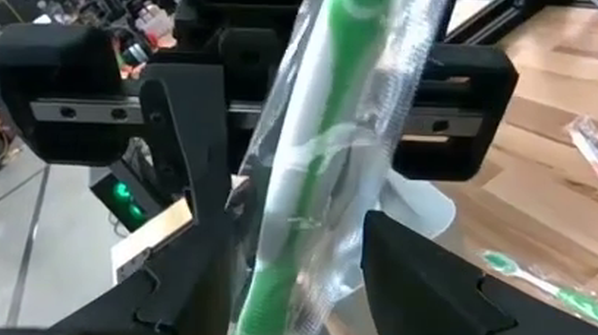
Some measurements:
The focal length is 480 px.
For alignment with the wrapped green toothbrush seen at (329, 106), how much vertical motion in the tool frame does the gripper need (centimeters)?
2.7 cm up.
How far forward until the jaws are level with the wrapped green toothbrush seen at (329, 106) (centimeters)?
1.4 cm ahead.
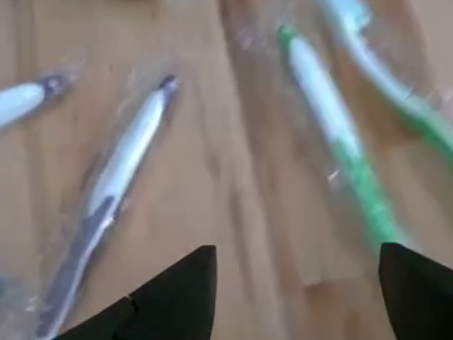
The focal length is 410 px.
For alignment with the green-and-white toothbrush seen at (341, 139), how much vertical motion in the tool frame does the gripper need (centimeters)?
1.5 cm up.
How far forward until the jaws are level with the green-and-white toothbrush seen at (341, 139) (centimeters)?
7.0 cm ahead.
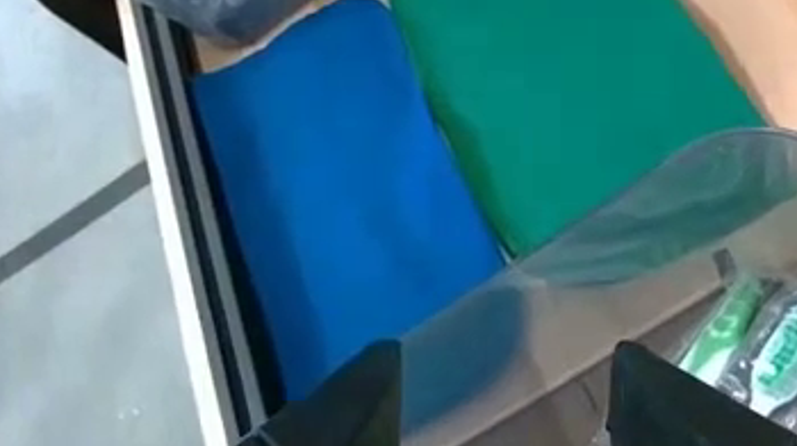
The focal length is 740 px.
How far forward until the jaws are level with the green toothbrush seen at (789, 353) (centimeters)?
9.0 cm ahead.
